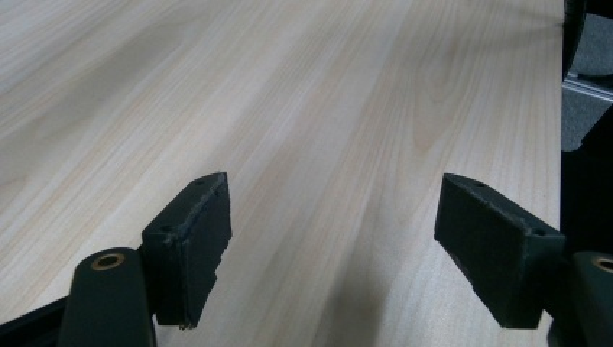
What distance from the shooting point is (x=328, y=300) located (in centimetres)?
12.2

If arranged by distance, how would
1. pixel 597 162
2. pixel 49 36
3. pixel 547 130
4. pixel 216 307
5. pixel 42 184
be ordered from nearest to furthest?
pixel 216 307 → pixel 42 184 → pixel 547 130 → pixel 49 36 → pixel 597 162

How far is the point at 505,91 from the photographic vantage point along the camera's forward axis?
0.187 m

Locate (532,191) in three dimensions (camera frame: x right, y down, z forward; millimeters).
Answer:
(111, 9, 151)

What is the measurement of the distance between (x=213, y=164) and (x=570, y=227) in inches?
11.31

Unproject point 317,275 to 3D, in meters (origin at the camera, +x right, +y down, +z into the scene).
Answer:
(0.005, 0.042, 0.127)

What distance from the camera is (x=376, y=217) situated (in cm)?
14.1

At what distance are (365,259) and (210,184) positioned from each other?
75 millimetres

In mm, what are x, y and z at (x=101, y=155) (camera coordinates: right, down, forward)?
(-100, -9, 153)

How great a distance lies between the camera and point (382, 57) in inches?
7.81

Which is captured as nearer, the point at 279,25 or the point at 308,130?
the point at 308,130

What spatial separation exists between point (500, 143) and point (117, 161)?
0.645ft

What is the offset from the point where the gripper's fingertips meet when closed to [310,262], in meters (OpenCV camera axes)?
(-0.009, 0.030, 0.017)

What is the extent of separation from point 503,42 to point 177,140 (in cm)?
22.0

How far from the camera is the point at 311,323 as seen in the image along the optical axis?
0.118 m

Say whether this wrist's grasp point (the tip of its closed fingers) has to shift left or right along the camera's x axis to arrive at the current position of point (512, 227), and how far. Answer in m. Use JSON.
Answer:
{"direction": "right", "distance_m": 0.035}

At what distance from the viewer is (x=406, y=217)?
14.2 cm

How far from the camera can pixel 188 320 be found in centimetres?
6.9

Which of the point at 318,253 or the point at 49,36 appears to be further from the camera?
the point at 49,36

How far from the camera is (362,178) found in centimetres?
15.1

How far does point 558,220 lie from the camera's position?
14.4cm

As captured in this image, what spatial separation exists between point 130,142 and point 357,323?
0.136 m

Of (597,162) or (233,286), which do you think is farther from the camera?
(597,162)

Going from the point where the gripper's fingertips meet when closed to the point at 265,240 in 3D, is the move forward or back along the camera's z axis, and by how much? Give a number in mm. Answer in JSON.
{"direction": "forward", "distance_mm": 21}

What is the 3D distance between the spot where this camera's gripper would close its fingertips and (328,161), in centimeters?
4.5

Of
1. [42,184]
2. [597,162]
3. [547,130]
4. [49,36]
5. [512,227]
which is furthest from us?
[597,162]

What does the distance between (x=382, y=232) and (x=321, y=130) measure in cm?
6.1
